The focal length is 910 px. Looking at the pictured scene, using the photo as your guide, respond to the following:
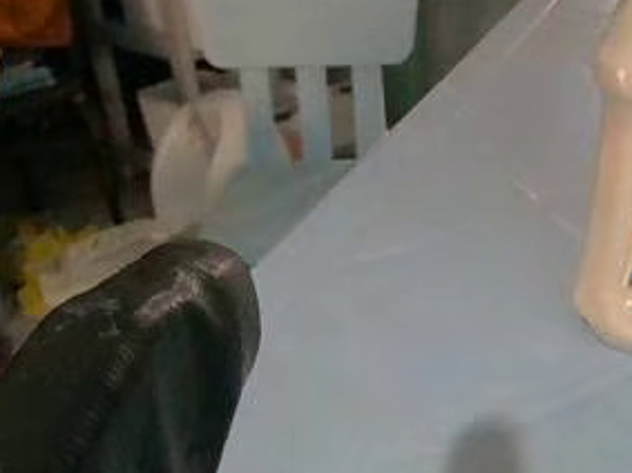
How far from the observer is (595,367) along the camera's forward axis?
0.274 meters

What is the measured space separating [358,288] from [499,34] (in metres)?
0.348

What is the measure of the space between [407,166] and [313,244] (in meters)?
0.083

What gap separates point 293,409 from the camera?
27.4 cm

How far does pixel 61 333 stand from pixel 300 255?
282mm

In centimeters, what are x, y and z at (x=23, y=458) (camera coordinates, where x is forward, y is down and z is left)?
(6.7, 1.5, 2.0)

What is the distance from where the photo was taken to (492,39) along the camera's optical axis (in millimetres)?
612

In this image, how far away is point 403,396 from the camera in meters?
0.273

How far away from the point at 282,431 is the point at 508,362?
7.3 cm

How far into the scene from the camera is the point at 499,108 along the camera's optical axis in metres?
0.491

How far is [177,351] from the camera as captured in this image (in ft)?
0.272

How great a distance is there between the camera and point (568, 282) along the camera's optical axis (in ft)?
1.048

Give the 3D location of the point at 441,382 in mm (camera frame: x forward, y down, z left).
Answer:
(277, 45, -38)

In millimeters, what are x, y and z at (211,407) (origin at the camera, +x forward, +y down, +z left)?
(91, 17, 10)

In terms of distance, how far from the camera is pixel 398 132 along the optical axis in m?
0.469

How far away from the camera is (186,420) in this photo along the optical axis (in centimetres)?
8.5
